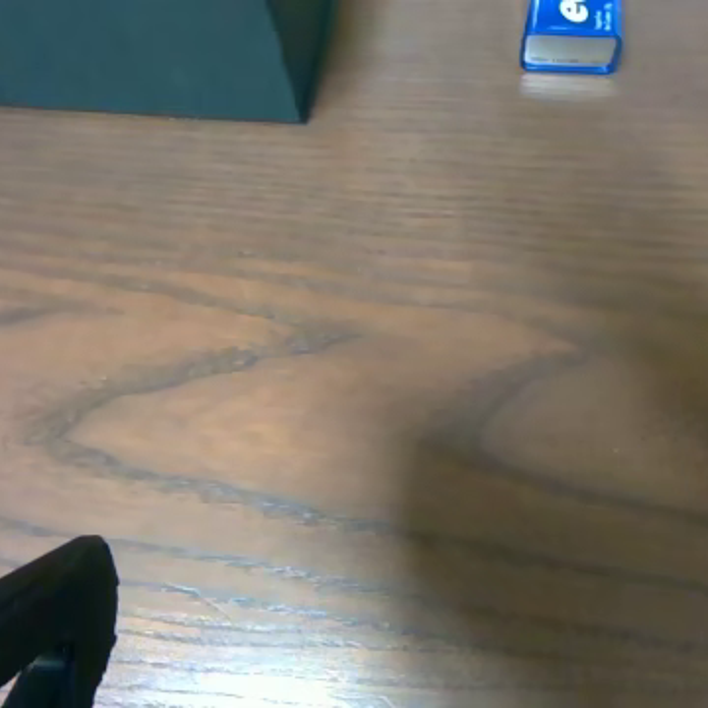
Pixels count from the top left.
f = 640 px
- distance from fingertips to the small blue packet seen at (573, 38) (mm): 230
